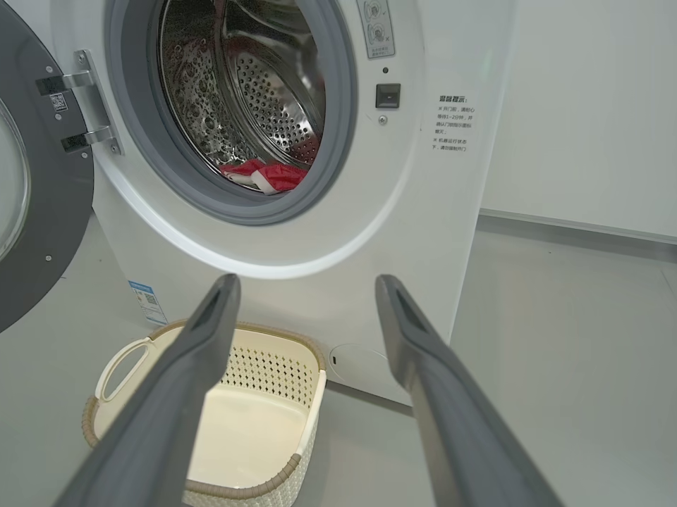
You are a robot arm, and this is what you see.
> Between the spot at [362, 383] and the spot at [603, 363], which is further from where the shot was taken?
The spot at [603, 363]
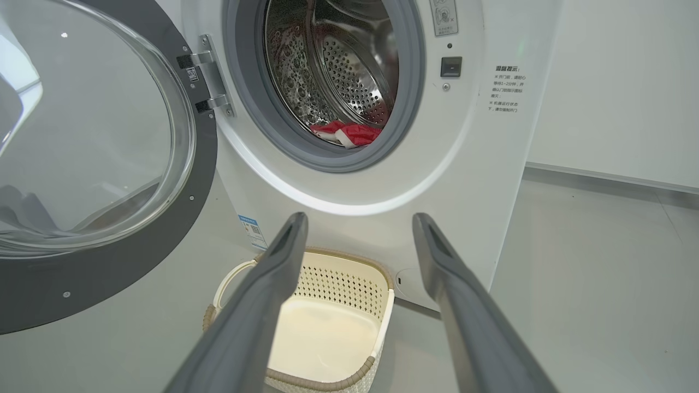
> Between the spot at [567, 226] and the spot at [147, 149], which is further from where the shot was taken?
The spot at [567, 226]
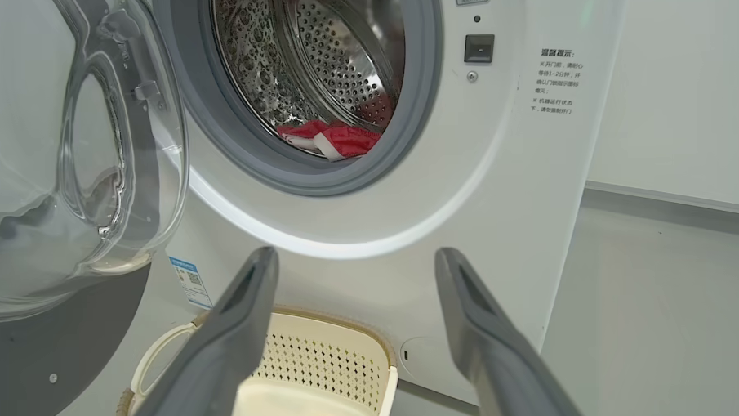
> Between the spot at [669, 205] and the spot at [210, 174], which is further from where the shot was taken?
The spot at [669, 205]
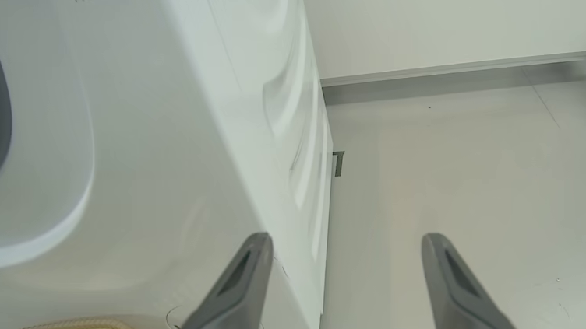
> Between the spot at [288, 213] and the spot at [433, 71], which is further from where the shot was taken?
The spot at [433, 71]
